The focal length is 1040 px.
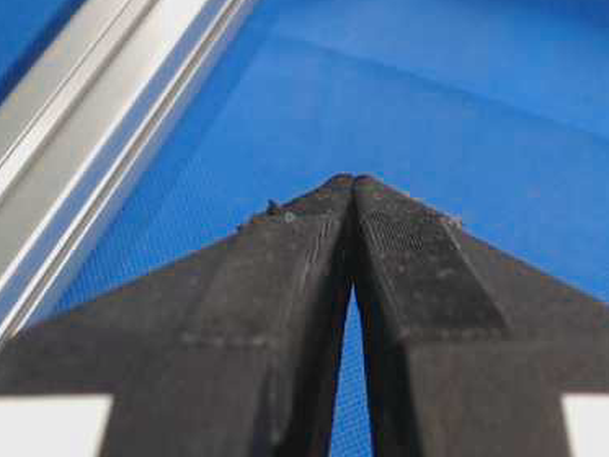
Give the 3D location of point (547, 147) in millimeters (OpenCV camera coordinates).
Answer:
(65, -22, 276)

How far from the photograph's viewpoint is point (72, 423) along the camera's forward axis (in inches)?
2.74

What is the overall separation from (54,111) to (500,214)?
0.375ft

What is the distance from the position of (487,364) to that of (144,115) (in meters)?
0.201

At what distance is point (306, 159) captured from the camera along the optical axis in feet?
0.896

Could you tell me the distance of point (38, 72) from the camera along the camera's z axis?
0.262 metres

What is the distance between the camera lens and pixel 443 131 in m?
0.279

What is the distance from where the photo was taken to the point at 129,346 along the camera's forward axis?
0.255 ft

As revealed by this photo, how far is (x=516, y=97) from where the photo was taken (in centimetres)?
28.6

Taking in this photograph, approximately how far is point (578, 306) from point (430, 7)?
232 mm

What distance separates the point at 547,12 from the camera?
1.004ft

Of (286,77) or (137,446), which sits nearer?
(137,446)

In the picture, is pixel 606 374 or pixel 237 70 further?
pixel 237 70

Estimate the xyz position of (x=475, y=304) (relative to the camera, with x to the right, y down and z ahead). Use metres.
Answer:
(0.015, 0.006, 0.088)

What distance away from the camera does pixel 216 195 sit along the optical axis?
26.6 cm

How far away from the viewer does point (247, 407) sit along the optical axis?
7.1 centimetres

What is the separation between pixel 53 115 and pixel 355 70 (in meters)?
0.086

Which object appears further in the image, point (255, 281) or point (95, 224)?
point (95, 224)

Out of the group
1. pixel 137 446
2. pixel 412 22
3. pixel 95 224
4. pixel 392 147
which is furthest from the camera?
pixel 412 22

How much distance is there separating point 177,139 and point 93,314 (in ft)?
0.633

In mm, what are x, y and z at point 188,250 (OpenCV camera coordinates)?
(-28, 5, 257)

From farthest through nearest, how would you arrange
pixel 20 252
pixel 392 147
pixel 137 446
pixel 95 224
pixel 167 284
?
1. pixel 392 147
2. pixel 95 224
3. pixel 20 252
4. pixel 167 284
5. pixel 137 446

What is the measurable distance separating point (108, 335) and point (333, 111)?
0.207 m
